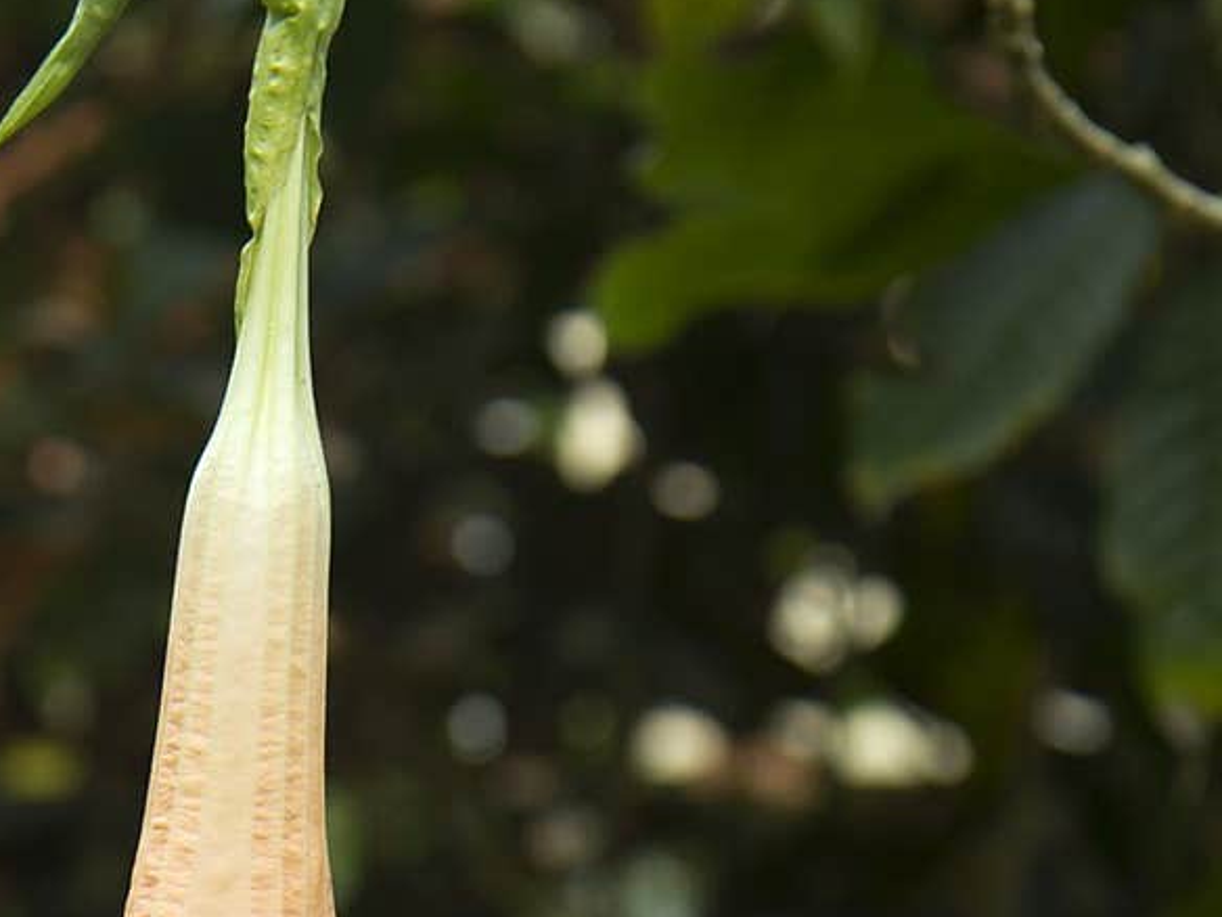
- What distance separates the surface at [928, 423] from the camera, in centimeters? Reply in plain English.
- The range from the camera to the surface at [928, 423] is 118.7 centimeters.
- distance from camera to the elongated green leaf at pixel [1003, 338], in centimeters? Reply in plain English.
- In this image, the depth of the elongated green leaf at pixel [1003, 338] is roughly 117.4 centimeters.
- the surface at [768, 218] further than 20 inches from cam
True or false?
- true
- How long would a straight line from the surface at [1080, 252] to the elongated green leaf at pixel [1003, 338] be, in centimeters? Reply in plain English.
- The distance of the surface at [1080, 252] from the elongated green leaf at pixel [1003, 338] is about 3.2 centimeters.
